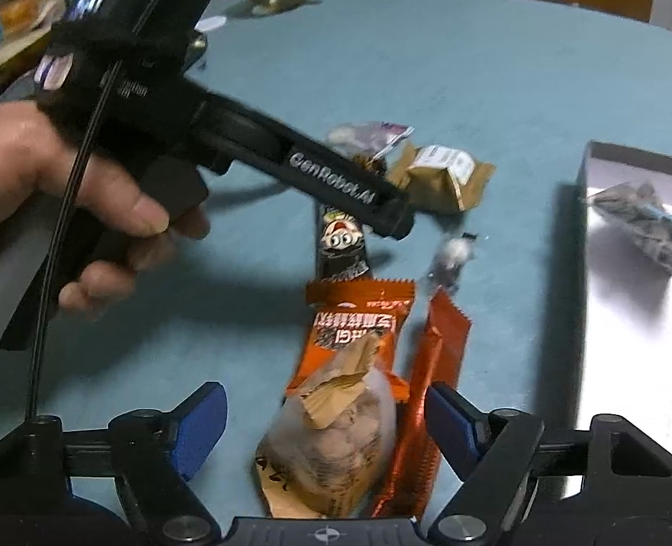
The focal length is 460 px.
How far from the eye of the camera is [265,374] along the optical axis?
235 millimetres

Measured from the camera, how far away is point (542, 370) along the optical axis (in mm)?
213

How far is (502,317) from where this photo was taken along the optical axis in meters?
0.238

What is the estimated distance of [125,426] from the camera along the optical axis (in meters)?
0.086

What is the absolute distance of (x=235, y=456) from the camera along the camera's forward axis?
0.207m

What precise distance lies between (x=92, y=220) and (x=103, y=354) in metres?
0.122

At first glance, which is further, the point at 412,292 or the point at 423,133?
the point at 423,133

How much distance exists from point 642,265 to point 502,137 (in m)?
0.157

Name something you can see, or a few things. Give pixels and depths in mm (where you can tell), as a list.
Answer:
- orange snack bag (347, 327)
- orange-red stick wrapper (438, 343): 206 mm

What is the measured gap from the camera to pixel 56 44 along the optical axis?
0.144 m

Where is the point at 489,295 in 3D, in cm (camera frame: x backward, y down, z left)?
(-24.8, 1.2, -8.4)

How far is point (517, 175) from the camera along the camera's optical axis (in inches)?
12.30

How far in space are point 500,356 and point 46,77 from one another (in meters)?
0.241

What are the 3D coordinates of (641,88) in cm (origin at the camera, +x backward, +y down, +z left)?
(-38.5, -19.5, -32.2)

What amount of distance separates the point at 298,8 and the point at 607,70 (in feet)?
1.454

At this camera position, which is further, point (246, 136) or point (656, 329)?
point (656, 329)

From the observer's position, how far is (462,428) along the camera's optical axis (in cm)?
10.1

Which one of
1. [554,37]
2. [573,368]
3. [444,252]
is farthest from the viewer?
[554,37]
